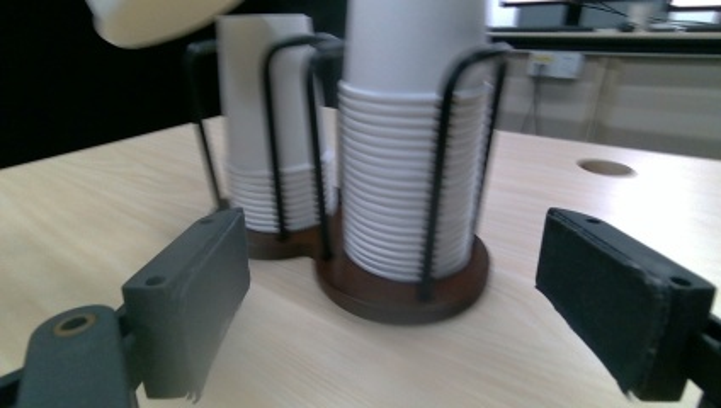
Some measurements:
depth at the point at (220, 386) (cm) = 15.8
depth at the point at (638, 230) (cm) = 26.5
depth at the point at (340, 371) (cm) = 16.3
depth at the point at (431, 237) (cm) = 16.8
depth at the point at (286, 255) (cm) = 23.8
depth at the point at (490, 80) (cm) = 18.7
